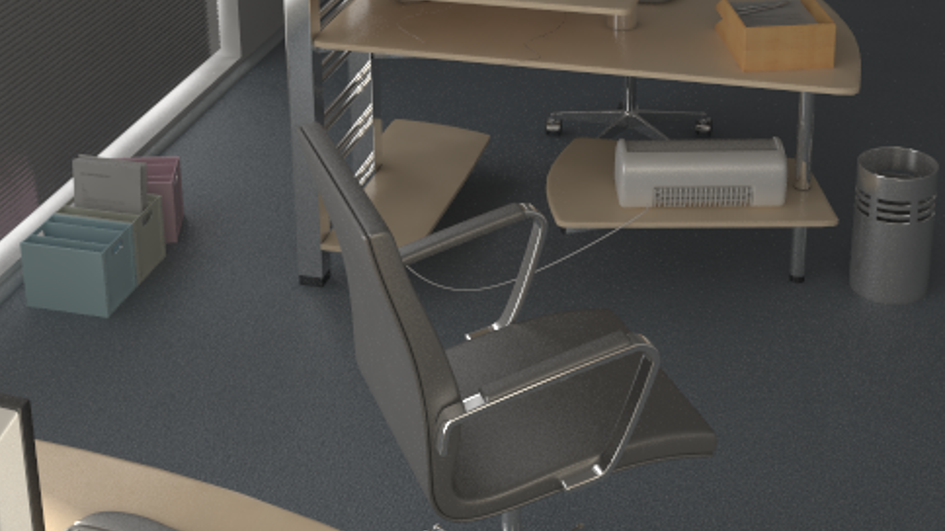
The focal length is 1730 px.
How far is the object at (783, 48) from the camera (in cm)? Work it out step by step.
Opposite edges: (724, 43), (834, 49)
True span ≈ 28.1 cm
Span in the image = √((834 − 724)² + (49 − 43)²) = 110 px
Depth = focal length × true span / span in the image = 1730 × 28.1 / 110 = 441.9 cm
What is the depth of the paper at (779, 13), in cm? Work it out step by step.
Opposite edges: (731, 6), (816, 24)
True span ≈ 22.1 cm
Span in the image = √((816 − 731)² + (24 − 6)²) = 87 px
Depth = focal length × true span / span in the image = 1730 × 22.1 / 87 = 439.5 cm
